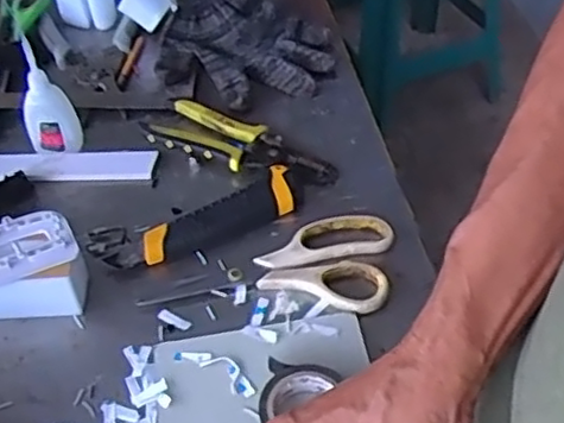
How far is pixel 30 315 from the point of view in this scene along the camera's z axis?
1.773 feet

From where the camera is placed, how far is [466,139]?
1.836 metres

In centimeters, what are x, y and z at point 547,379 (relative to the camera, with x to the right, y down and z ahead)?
(9.6, 6.1, 27.9)

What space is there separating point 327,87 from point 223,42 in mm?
118

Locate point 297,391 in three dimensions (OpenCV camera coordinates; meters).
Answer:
(0.010, 0.113, 0.481)

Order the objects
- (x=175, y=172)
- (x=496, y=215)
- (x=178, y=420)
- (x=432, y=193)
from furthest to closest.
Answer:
(x=432, y=193)
(x=175, y=172)
(x=178, y=420)
(x=496, y=215)

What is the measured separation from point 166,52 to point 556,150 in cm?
47.7

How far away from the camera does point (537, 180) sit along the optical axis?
0.357m

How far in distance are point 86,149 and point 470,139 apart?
52.66 inches

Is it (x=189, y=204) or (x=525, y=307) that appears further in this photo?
(x=189, y=204)

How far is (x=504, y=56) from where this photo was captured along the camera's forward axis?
1918mm

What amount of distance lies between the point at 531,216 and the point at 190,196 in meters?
0.329

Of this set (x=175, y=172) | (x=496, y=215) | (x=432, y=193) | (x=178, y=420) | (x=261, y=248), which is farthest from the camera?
(x=432, y=193)

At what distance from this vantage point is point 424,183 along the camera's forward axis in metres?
1.777

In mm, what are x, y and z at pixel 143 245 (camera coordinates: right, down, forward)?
(-104, 25, 568)

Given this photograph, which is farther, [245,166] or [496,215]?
[245,166]

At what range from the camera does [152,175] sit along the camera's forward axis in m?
0.642

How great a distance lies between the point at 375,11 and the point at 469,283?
1448mm

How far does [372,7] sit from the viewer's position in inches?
67.01

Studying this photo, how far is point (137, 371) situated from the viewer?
0.504m

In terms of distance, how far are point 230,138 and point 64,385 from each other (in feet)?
0.845

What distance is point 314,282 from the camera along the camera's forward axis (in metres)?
0.540
